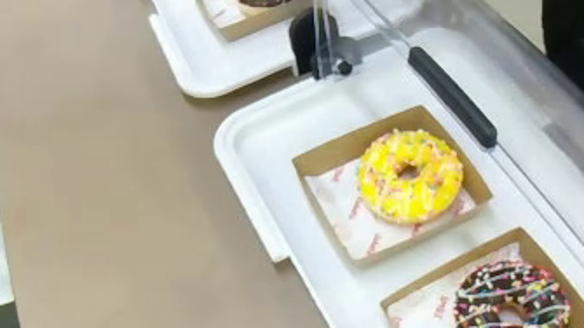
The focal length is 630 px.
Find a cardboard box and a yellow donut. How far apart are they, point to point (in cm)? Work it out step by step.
Cardboard box: pixel (326, 170), depth ~ 60.4 cm
Yellow donut: pixel (412, 171), depth ~ 56.8 cm
Offset across the image ~ 7.8 cm
Depth offset = 60.4 - 56.8 = 3.6 cm
Distance = sqrt(offset across the image**2 + depth offset**2) = sqrt(7.8**2 + 3.6**2) = 8.6 cm
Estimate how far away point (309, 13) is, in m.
0.633
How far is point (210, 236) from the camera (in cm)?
59.3
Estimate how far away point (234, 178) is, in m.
0.586
